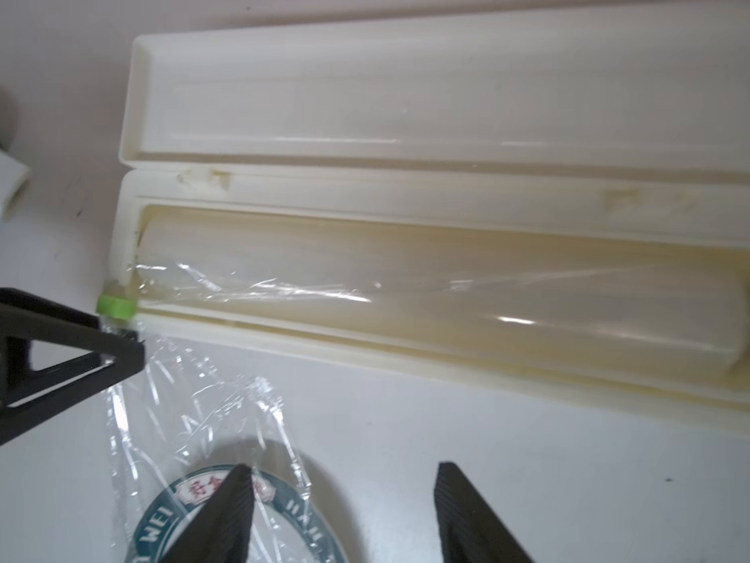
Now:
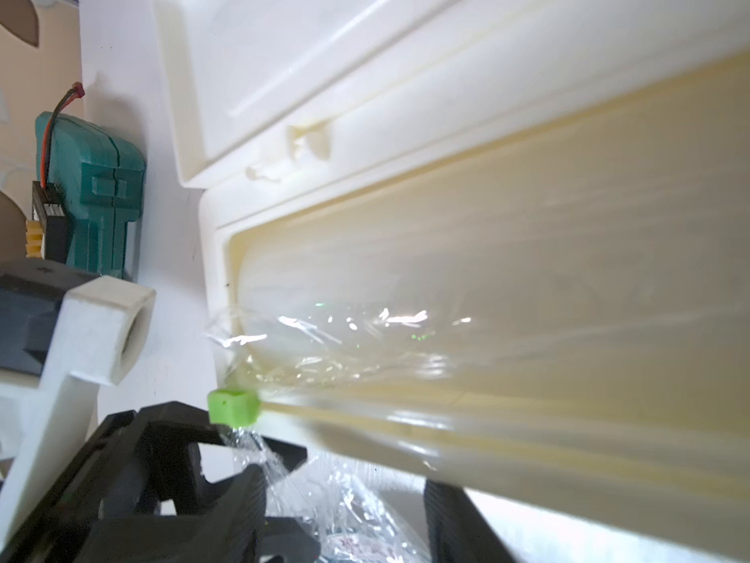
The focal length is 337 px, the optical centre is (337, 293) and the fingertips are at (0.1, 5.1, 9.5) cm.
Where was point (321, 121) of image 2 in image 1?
[228, 172]
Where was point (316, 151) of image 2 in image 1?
[222, 184]
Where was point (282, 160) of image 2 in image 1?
[202, 180]
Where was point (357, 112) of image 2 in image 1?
[253, 178]
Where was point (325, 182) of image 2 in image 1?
[225, 201]
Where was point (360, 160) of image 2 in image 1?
[248, 199]
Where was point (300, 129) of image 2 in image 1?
[217, 171]
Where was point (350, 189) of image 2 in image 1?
[241, 210]
